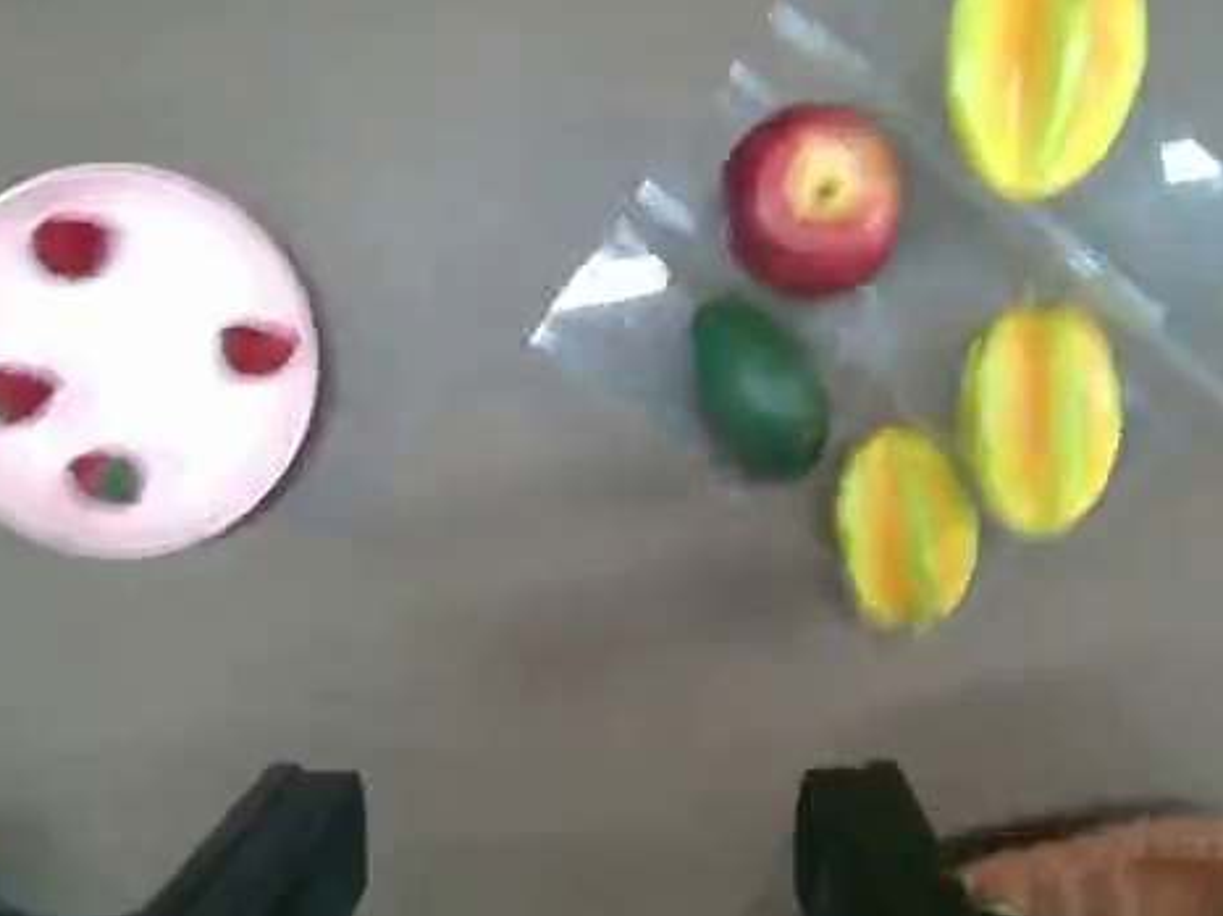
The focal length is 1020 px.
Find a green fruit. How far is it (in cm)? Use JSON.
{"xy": [759, 381], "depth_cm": 49.4}
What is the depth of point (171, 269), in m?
0.53
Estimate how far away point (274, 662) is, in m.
0.57
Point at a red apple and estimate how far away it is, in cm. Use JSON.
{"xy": [812, 185], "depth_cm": 40.9}
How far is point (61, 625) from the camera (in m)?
0.56
